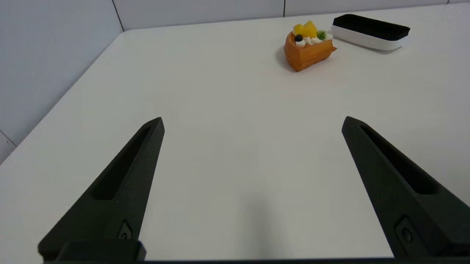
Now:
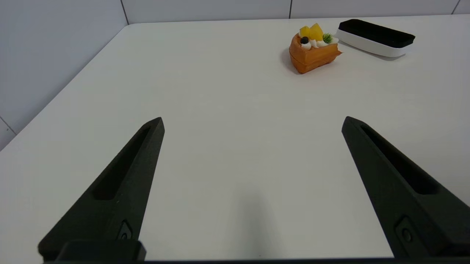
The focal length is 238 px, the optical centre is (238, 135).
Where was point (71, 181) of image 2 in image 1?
[73, 190]
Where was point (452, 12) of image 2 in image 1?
[447, 2]
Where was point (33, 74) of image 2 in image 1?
[31, 85]
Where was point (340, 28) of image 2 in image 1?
[334, 23]
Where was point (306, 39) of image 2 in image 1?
[300, 36]
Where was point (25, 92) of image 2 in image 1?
[23, 103]
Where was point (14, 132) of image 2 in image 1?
[14, 144]
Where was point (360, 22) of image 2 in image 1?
[354, 16]
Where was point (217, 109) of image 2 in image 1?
[215, 111]
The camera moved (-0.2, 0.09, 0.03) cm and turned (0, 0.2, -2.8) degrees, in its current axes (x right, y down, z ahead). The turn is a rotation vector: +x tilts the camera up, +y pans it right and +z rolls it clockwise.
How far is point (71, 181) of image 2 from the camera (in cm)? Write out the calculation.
Same point in image 1: (73, 190)
Lens distortion: small
With the camera's turn undone = (73, 190) rotated by (0, -0.2, 2.8) degrees = (69, 182)
Disparity in x = 69 - 71 = -2 px, too small to triangulate
Estimated depth ≈ 22.8 cm
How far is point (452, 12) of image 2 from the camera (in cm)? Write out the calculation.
Same point in image 1: (447, 2)
Lens distortion: small
With the camera's turn undone = (447, 2) rotated by (0, -0.2, 2.8) degrees = (452, 13)
Disparity in y = 13 - 12 = 1 px, too small to triangulate
Estimated depth ≈ 58.8 cm
